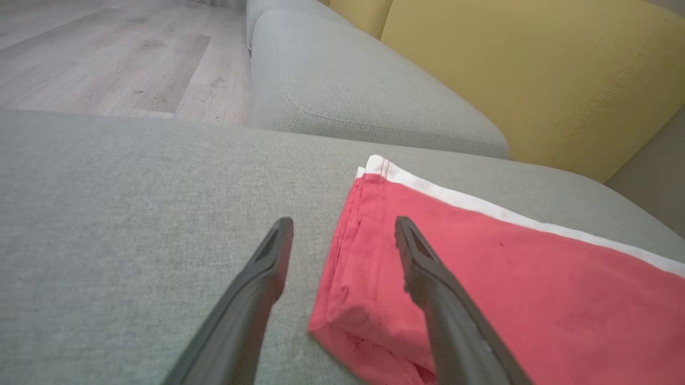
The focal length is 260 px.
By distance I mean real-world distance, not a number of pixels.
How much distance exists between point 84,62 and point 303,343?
155.6 centimetres

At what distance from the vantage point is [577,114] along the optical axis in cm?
53.8

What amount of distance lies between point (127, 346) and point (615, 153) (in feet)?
2.98

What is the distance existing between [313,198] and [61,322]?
0.449 feet

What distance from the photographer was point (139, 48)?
1287 millimetres

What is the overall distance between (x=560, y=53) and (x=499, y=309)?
0.70m

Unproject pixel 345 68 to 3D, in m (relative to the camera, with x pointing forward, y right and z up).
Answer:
(0.570, 0.006, 0.298)

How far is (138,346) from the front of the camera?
9.5 centimetres

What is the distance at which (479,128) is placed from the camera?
58.3cm

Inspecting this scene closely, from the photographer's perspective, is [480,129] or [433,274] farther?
[480,129]

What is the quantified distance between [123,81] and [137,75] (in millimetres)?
76

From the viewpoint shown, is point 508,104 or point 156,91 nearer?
point 508,104

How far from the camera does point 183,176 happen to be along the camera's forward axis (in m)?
0.17

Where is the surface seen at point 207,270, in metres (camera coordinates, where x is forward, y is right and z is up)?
(0.125, -0.065, -0.032)

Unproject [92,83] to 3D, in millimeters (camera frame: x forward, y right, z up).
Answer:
(927, -933, 453)

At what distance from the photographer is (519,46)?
0.65 m

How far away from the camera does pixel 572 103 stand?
0.54 m

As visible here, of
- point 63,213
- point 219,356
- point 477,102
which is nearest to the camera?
point 219,356

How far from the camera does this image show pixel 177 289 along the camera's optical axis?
0.376 feet

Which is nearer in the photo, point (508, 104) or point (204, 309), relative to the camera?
point (204, 309)

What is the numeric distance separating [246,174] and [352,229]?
89 millimetres

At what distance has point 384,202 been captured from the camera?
0.19 metres

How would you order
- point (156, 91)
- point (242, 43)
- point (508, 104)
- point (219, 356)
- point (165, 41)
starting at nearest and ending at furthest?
1. point (219, 356)
2. point (508, 104)
3. point (156, 91)
4. point (165, 41)
5. point (242, 43)
